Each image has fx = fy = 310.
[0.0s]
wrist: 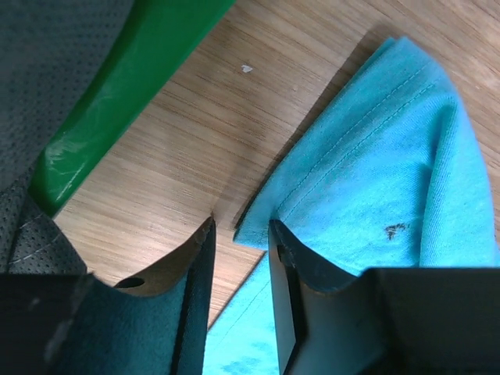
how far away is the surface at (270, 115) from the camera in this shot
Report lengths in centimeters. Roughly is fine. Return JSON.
{"result_cm": 12}
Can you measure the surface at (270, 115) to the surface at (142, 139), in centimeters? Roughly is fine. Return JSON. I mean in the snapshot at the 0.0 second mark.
{"result_cm": 5}
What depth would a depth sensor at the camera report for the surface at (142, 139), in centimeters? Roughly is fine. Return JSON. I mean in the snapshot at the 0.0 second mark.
{"result_cm": 12}
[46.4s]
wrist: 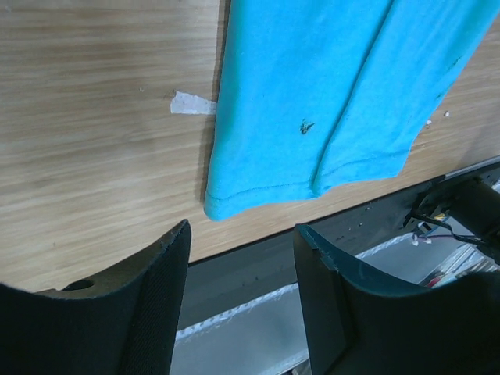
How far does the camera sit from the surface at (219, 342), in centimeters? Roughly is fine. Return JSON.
{"result_cm": 40}
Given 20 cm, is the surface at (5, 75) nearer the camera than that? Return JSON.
{"result": true}
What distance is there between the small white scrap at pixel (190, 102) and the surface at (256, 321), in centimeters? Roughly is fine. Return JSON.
{"result_cm": 33}
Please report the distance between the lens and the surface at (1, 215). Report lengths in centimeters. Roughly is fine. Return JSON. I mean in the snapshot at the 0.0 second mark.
{"result_cm": 6}
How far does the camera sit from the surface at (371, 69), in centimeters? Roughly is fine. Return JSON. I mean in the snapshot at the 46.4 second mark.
{"result_cm": 20}
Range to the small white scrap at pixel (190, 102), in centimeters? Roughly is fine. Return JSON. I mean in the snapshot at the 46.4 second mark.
{"result_cm": 16}
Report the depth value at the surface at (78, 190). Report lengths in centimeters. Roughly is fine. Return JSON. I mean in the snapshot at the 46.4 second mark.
{"result_cm": 16}
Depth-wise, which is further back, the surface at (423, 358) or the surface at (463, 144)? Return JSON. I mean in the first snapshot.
{"result": "surface at (463, 144)"}
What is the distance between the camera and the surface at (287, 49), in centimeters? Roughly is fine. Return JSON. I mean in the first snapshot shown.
{"result_cm": 11}
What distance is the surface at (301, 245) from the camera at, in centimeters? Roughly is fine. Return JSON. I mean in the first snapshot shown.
{"result_cm": 11}
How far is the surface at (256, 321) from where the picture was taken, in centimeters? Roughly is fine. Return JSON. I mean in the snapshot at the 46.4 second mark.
{"result_cm": 41}
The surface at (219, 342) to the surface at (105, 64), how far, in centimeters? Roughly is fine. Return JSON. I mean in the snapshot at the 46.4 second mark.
{"result_cm": 37}
